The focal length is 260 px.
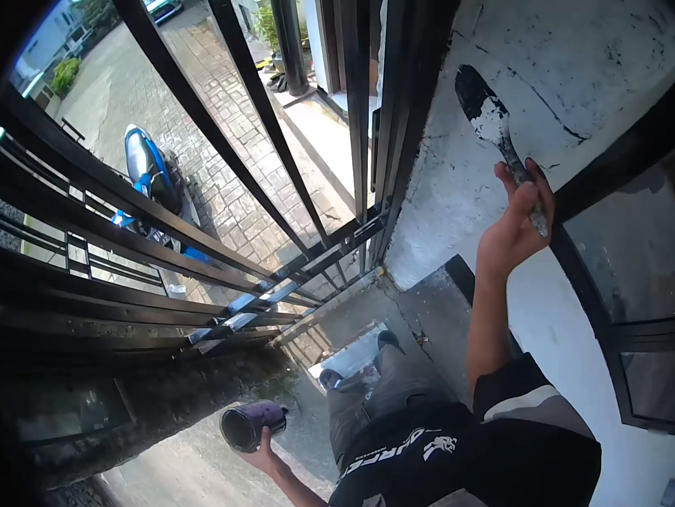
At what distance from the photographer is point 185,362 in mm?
903

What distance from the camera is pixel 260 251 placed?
82.24 inches

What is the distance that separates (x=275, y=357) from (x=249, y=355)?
17.07 inches

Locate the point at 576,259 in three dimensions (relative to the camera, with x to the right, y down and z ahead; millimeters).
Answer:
(932, 17, 692)

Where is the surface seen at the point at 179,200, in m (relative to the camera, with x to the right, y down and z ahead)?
(-1.367, -0.458, 1.896)

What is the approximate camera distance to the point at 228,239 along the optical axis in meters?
2.145

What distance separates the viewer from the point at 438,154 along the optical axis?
513 millimetres

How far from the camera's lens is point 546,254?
0.860 metres

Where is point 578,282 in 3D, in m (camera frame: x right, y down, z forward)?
(0.946, 0.110, 0.689)

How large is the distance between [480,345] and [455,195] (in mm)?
362

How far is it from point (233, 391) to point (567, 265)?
164.3 centimetres

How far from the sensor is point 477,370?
0.325 m

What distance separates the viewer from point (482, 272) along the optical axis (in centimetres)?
25.0

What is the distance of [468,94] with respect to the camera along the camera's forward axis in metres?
0.217

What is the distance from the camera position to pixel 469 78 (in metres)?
0.205
